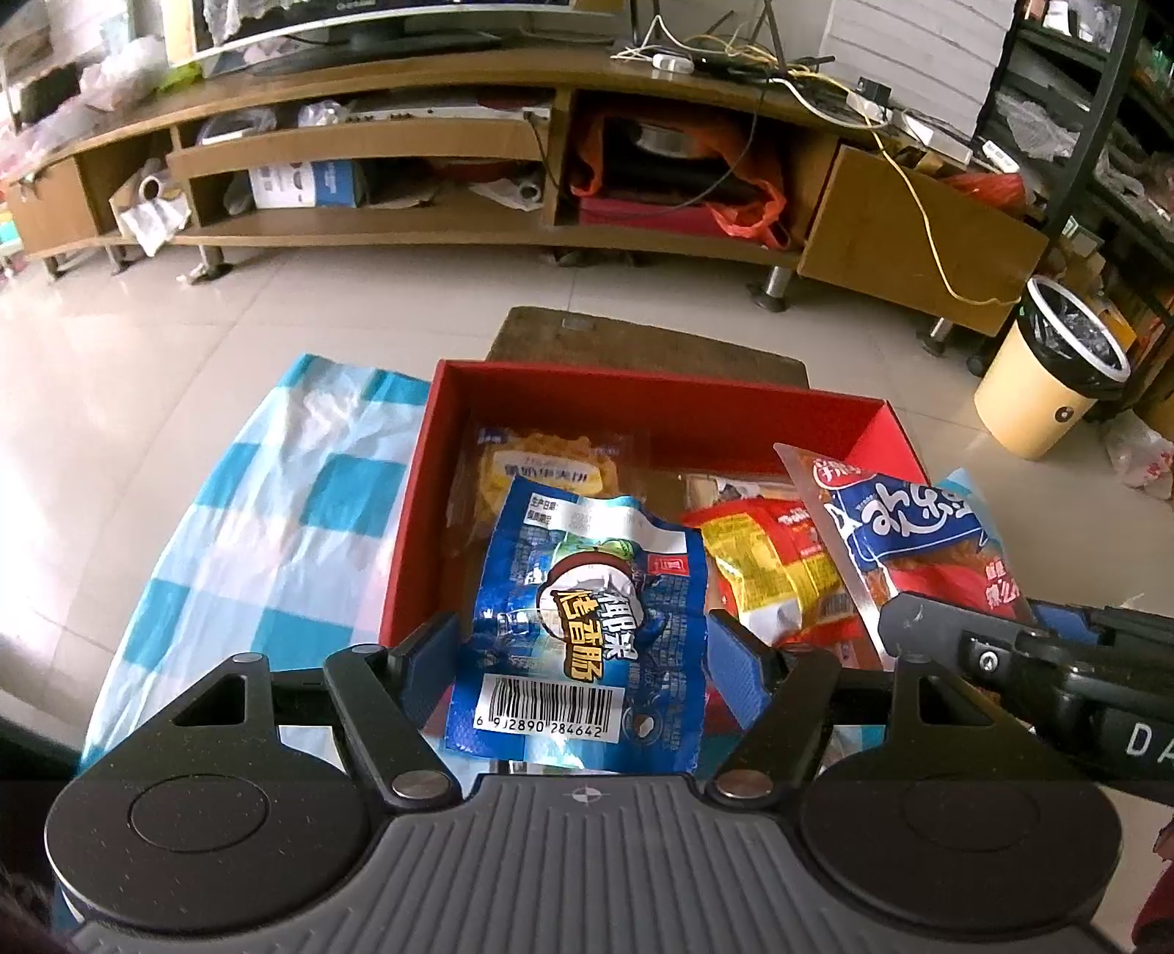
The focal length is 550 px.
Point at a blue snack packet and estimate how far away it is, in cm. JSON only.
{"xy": [580, 657], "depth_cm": 13.9}
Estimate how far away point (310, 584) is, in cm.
27.2
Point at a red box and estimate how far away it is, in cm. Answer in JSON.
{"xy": [711, 425], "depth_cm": 33.0}
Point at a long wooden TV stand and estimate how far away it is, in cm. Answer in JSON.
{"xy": [853, 220], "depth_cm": 68.7}
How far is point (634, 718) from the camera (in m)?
0.131
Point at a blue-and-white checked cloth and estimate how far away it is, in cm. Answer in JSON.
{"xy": [275, 564], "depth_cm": 27.4}
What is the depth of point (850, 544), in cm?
15.0
